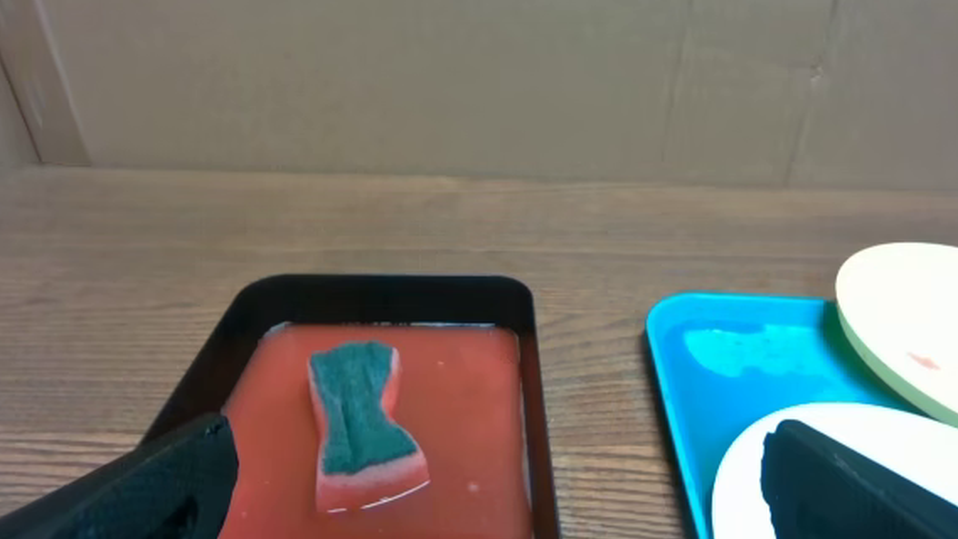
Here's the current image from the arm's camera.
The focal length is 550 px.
lateral delta fingertips to the tray at (753, 352)
A: right: 17 centimetres B: left: 17 centimetres
=> A
Across and up/down, how far is the sponge at (371, 458) from where the TCP is pointing?
A: right: 6 centimetres and down: 13 centimetres B: right: 6 centimetres and up: 13 centimetres C: left: 6 centimetres and down: 13 centimetres D: left: 6 centimetres and up: 13 centimetres
=> C
How far ahead of the fingertips, along the approach axis, is the sponge at (371, 458)?
A: 3 centimetres B: 2 centimetres C: 11 centimetres D: 6 centimetres
=> C
